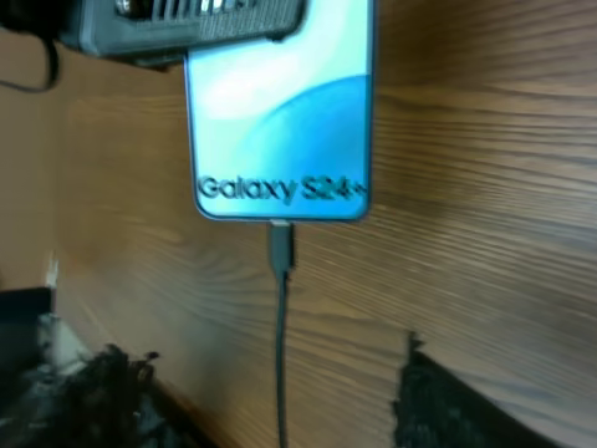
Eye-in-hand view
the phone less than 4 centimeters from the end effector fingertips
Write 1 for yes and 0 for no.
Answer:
0
